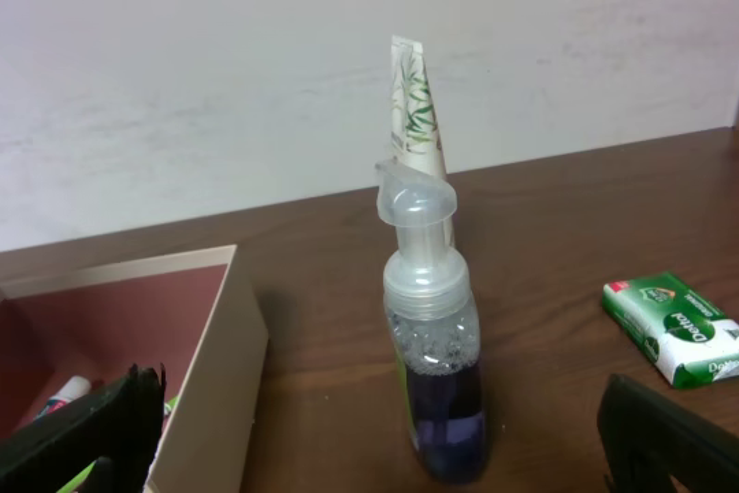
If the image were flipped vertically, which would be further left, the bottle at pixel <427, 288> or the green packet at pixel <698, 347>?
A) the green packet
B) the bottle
B) the bottle
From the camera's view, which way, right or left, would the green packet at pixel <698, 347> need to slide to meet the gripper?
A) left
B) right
A) left
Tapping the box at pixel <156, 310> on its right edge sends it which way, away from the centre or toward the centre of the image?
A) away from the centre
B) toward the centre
A) away from the centre
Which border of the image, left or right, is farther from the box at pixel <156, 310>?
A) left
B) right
B) right
